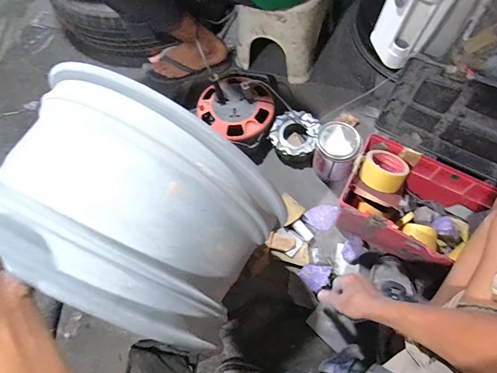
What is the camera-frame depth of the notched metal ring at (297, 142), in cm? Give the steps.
Edge pixels: (295, 110), (295, 168)
Physical size across the line of sight: about 15.6 cm
Size in pixels = 168 - 110 = 58 px
Focal length: about 310 px
Depth = focal length * physical size / size in pixels = 310 * 15.6 / 58 = 83.4 cm
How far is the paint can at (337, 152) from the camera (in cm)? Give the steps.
Edge pixels: (347, 123), (328, 187)
Physical size across the line of sight: about 16.5 cm
Size in pixels = sqrt((347 - 328)^2 + (187 - 123)^2) = 67 px
Depth = focal length * physical size / size in pixels = 310 * 16.5 / 67 = 76.3 cm
